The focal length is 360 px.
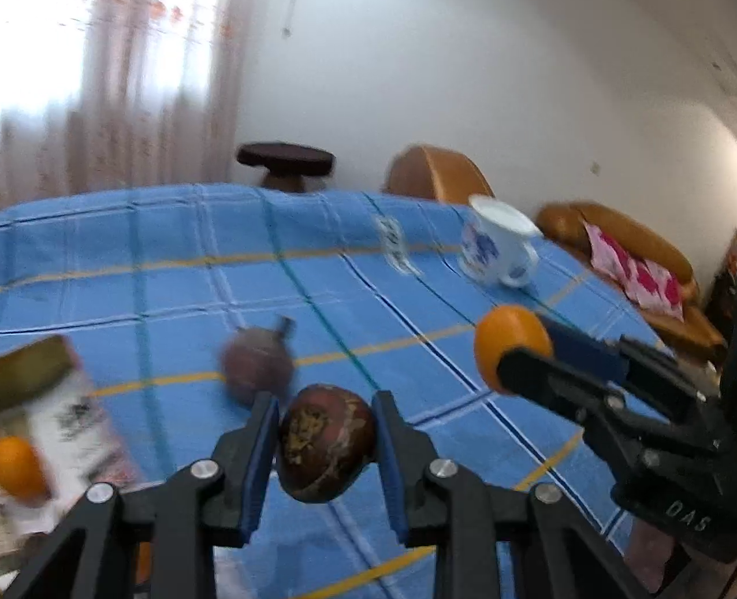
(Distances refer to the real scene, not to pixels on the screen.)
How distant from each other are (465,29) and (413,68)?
0.525m

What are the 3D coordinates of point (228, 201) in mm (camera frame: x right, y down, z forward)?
(-156, -113, 367)

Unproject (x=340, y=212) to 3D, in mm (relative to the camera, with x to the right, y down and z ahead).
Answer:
(-33, -107, 428)

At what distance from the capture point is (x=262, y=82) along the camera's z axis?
2.081 m

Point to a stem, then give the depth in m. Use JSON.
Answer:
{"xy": [285, 326], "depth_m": 0.214}

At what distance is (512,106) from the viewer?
218.0 cm

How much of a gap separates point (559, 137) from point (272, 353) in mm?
2909

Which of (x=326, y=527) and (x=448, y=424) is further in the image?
(x=448, y=424)

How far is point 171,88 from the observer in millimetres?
1374

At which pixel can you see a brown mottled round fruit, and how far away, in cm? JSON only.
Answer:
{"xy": [326, 450], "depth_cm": 9.7}

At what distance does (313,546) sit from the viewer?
14.4 centimetres

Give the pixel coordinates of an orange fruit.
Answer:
(17,467)

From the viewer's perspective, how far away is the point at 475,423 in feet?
0.799

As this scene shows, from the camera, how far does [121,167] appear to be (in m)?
1.125

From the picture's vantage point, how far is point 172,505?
5.7 cm

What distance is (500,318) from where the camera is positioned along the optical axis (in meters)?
0.144

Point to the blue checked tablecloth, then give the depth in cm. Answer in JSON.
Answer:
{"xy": [162, 288], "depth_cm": 28.7}

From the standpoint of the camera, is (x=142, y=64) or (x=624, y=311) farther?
(x=142, y=64)

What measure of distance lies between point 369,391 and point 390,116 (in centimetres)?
242.2

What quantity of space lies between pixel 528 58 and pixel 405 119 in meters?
1.125

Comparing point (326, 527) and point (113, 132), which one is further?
point (113, 132)
